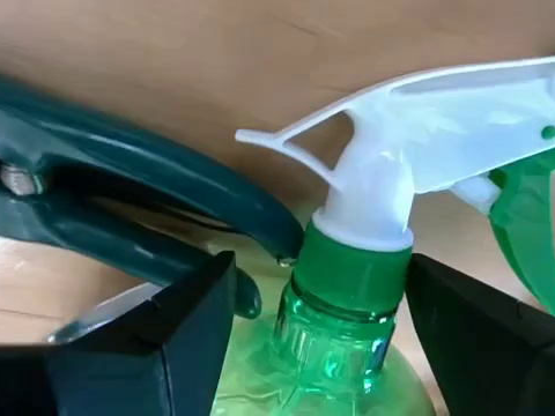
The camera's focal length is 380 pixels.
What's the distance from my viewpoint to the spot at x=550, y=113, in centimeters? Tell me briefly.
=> I'd say 9 cm.
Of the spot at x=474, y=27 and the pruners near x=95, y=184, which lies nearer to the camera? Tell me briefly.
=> Looks like the spot at x=474, y=27.
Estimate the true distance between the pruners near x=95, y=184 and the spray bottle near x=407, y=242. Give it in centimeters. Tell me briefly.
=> ~9 cm
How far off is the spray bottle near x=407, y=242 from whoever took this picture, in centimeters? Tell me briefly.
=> It's 10 cm away.
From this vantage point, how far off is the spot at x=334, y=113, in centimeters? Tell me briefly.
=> Its depth is about 9 cm.
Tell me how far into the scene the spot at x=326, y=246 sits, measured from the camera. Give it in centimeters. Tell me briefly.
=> 9 cm, roughly.
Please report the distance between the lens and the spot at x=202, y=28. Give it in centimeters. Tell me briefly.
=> 9 cm from the camera.
